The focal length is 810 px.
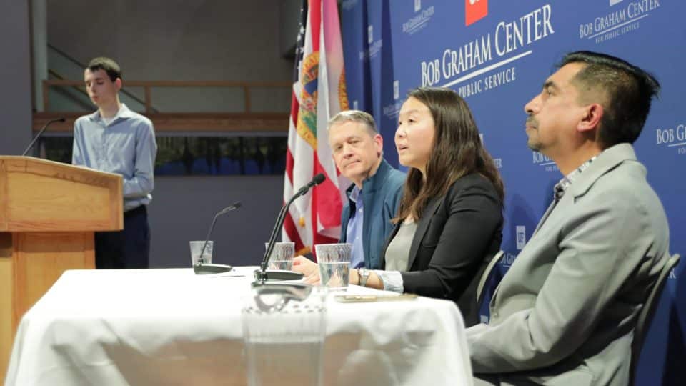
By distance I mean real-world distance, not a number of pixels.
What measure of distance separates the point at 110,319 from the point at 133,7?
33.1ft

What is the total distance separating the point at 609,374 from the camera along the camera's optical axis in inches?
68.2

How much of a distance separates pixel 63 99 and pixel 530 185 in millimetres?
6483

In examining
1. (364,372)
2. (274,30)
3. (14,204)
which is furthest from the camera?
(274,30)

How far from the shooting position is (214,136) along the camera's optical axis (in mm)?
8078

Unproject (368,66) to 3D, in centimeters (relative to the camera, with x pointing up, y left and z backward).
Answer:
(83, -17, -527)

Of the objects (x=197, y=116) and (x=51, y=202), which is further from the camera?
(x=197, y=116)

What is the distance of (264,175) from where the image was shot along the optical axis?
26.9 ft

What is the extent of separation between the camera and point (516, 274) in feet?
6.29

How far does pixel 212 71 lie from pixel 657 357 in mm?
9273

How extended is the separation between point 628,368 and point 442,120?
117 centimetres

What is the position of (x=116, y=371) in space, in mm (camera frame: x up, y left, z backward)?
(-313, 398, -1416)

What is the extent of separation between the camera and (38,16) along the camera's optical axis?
27.6 ft

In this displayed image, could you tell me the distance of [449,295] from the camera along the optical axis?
2.45m

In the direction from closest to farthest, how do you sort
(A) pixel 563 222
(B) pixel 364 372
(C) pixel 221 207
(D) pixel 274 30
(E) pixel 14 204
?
(B) pixel 364 372 → (A) pixel 563 222 → (E) pixel 14 204 → (C) pixel 221 207 → (D) pixel 274 30

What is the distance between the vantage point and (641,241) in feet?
5.58

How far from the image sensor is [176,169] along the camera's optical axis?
26.0 ft

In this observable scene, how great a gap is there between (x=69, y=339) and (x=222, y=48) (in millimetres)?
10044

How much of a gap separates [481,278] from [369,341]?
999mm

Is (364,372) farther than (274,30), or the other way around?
(274,30)

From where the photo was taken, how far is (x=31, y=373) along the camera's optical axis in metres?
1.34

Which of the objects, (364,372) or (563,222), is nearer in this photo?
(364,372)

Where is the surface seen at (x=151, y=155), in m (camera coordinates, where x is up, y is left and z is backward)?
(0.21, 1.08, -4.55)
